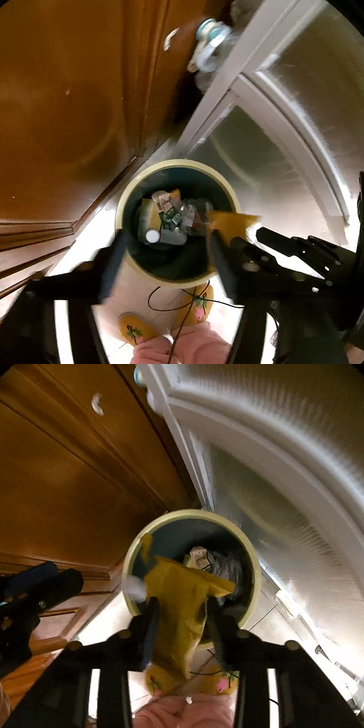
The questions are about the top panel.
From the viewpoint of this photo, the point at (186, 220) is 446 millimetres away.
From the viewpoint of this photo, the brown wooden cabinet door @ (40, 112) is 77 millimetres away.
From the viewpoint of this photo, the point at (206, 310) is 438 millimetres away.
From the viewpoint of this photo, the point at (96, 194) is 335 millimetres away.
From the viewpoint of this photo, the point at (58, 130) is 109 millimetres away.
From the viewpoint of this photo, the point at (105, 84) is 117 millimetres away.
